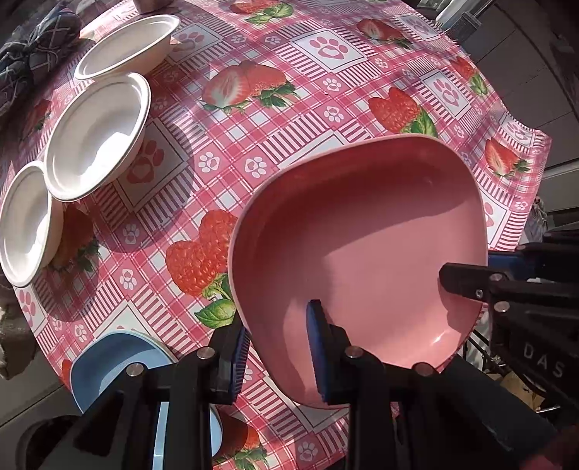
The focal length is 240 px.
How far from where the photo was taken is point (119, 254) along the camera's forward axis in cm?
18.9

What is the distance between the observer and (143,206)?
197mm

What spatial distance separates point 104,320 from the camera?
7.00 inches

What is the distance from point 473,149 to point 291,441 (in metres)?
0.437

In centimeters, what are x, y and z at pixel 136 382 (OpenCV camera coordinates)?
(-5.1, 4.9, 5.6)

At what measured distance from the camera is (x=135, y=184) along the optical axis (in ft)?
0.647

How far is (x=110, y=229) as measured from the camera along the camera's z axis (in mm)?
190

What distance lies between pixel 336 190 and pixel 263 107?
14.6 centimetres

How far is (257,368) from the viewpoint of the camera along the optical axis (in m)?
0.185

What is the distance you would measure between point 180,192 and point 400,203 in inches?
7.25

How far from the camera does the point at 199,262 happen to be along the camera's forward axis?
0.648 feet

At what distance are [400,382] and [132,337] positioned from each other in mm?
212

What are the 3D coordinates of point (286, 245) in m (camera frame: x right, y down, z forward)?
(-0.002, 0.006, 0.139)

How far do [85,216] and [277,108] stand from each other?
0.238 m

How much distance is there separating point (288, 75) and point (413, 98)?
0.168 m

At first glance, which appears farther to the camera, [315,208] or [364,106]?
[364,106]

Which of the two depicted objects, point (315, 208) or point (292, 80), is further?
point (292, 80)

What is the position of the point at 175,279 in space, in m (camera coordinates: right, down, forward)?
(-0.103, 0.039, 0.193)

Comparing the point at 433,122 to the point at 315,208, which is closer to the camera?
the point at 315,208

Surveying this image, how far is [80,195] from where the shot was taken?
14.7 centimetres

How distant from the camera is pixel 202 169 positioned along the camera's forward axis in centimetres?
20.7
